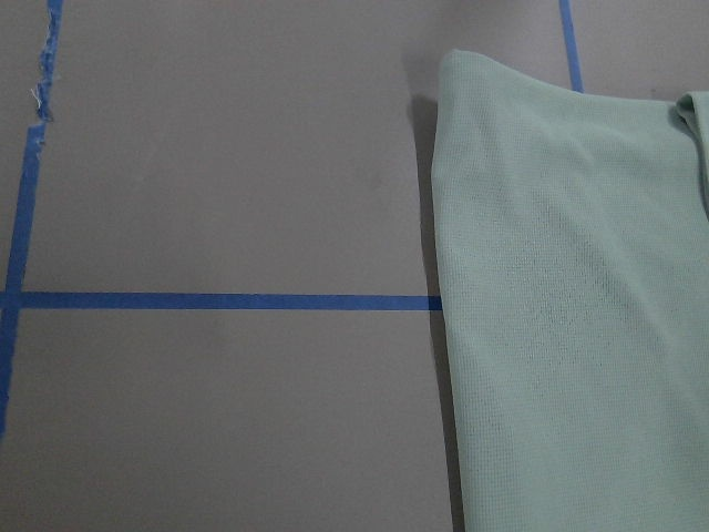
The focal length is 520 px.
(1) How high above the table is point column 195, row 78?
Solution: ~0.0 centimetres
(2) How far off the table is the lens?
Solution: ~32.9 centimetres
